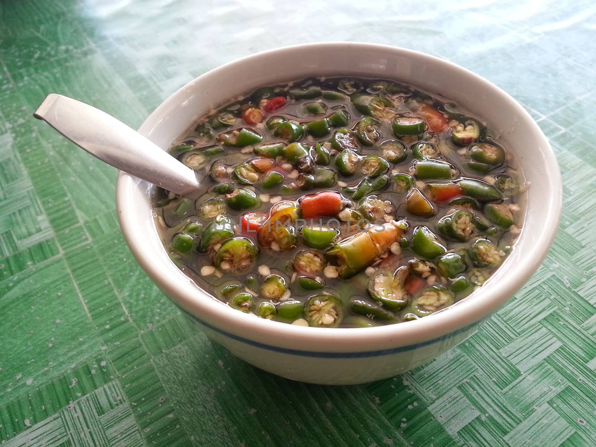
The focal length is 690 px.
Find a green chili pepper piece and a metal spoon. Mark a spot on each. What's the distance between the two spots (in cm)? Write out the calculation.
Green chili pepper piece: at (428, 302), depth ≈ 18.4 cm
Metal spoon: at (116, 143), depth ≈ 19.3 cm
Offset across the image ≈ 9.6 cm
Depth offset = 19.3 − 18.4 = 0.9 cm
Distance = √(offset across the image² + depth offset²) = √(9.6² + 0.9²) = 9.6 cm
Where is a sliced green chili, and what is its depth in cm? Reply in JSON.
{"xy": [479, 190], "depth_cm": 20.5}
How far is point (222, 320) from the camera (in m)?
0.163
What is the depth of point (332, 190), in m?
0.213
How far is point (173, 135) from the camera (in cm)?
22.7
